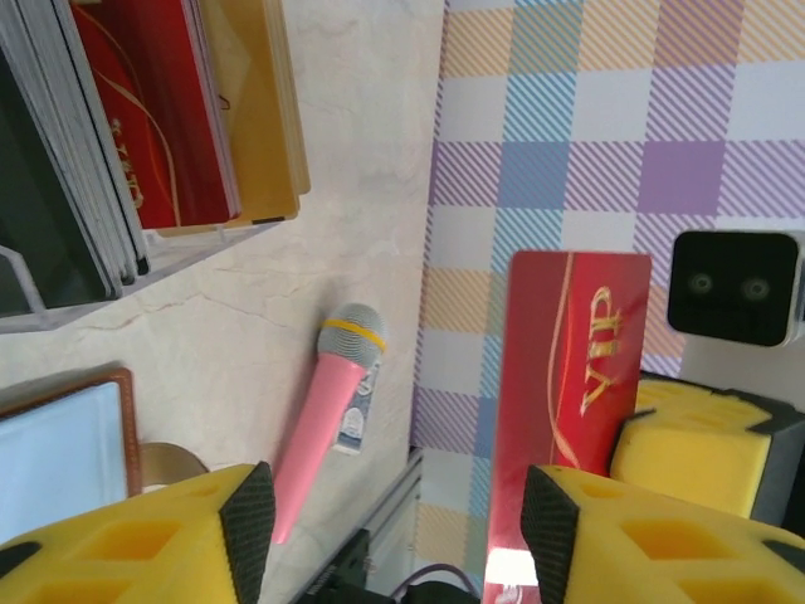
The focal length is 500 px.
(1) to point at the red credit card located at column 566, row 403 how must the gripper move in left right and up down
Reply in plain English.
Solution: 1.4 inches to the right and 0.2 inches up to line up with the red credit card located at column 566, row 403.
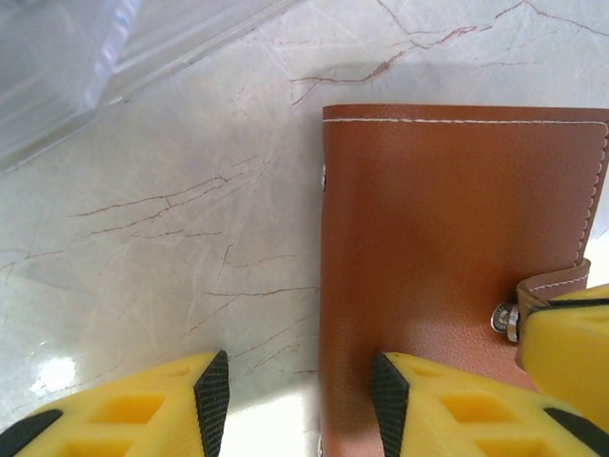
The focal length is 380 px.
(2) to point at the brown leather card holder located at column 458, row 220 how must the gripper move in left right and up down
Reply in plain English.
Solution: 1.4 inches to the right and 1.5 inches up to line up with the brown leather card holder located at column 458, row 220.
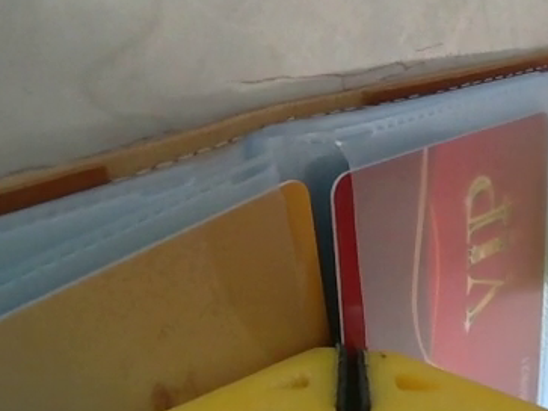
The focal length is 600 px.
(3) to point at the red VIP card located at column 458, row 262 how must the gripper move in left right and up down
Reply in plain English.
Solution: 0.7 inches to the right and 0.3 inches up to line up with the red VIP card located at column 458, row 262.
